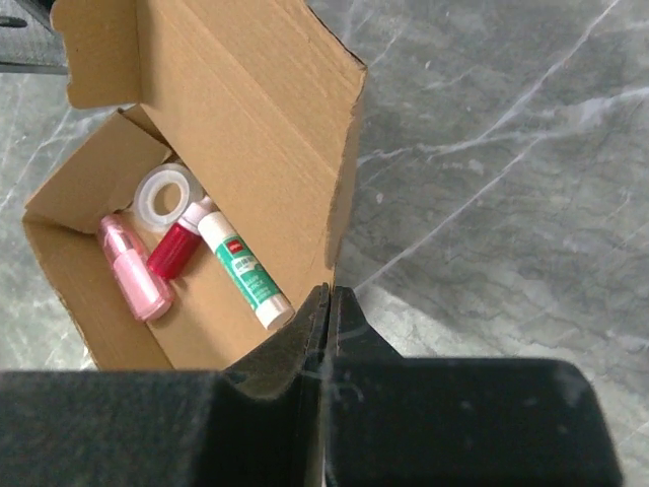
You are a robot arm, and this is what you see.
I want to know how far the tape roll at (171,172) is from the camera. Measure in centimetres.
Around 28.4 centimetres.
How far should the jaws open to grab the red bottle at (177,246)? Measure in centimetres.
Around 2.0 centimetres.
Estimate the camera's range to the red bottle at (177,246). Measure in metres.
Around 0.275 metres.
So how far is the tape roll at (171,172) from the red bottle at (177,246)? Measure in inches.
Around 1.9 inches.
